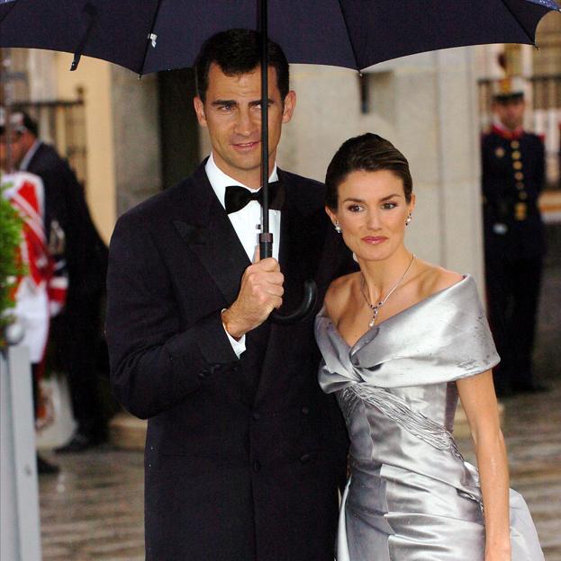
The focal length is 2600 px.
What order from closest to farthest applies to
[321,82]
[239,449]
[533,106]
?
[239,449], [321,82], [533,106]

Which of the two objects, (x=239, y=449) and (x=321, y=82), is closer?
(x=239, y=449)

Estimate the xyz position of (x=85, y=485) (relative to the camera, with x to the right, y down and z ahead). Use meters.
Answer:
(-1.08, 1.14, 14.46)

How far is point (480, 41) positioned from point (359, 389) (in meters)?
1.00

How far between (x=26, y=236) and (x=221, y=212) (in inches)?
344

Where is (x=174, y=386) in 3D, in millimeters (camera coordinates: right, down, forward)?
(-251, 250, 6141)

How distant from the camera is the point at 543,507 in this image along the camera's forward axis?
1272cm

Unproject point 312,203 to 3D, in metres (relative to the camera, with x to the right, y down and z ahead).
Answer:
(0.09, -0.21, 6.96)

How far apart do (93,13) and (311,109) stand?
25.6ft

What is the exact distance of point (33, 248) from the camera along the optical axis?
15.4 meters

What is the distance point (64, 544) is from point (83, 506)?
1299 mm

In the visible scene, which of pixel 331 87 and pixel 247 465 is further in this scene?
pixel 331 87

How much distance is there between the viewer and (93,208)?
26525 millimetres

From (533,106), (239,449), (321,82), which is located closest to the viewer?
(239,449)

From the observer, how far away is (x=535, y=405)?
17.6m

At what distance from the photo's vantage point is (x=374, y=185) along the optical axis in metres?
6.41

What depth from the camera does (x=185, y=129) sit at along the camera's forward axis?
15570 mm

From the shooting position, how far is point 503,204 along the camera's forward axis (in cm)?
1884

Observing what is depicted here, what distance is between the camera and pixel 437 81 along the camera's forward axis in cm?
1493

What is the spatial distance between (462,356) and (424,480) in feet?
1.09

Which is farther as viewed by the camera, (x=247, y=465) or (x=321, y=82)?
(x=321, y=82)

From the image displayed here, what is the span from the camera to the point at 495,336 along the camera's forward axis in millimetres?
18549

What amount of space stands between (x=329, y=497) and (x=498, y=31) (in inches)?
51.1
